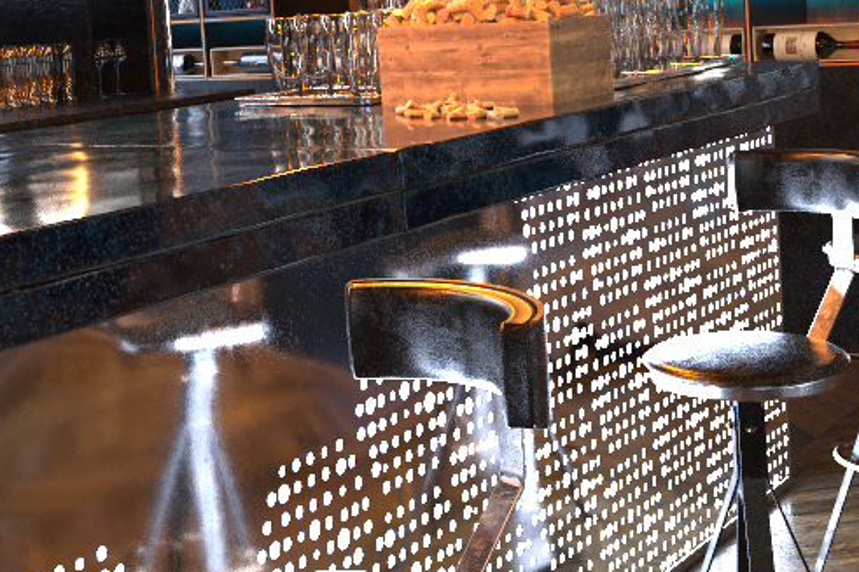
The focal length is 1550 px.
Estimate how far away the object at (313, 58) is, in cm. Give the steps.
Edges: (309, 14), (313, 92)
True size ~ 19.8 cm
Size in pixels = sqrt((313 - 309)**2 + (92 - 14)**2) = 78 px
Depth = focal length * true size / size in pixels = 1550 * 19.8 / 78 = 393.5 cm
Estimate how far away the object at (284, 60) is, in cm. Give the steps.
Edges: (287, 17), (290, 95)
True size ~ 19.6 cm
Size in pixels = sqrt((290 - 287)**2 + (95 - 17)**2) = 78 px
Depth = focal length * true size / size in pixels = 1550 * 19.6 / 78 = 389.5 cm
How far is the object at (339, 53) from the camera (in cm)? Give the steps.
Edges: (335, 14), (338, 93)
True size ~ 19.6 cm
Size in pixels = sqrt((338 - 335)**2 + (93 - 14)**2) = 79 px
Depth = focal length * true size / size in pixels = 1550 * 19.6 / 79 = 384.6 cm
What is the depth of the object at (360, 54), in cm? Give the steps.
Edges: (360, 11), (358, 96)
True size ~ 20.4 cm
Size in pixels = sqrt((360 - 358)**2 + (96 - 11)**2) = 85 px
Depth = focal length * true size / size in pixels = 1550 * 20.4 / 85 = 372.0 cm
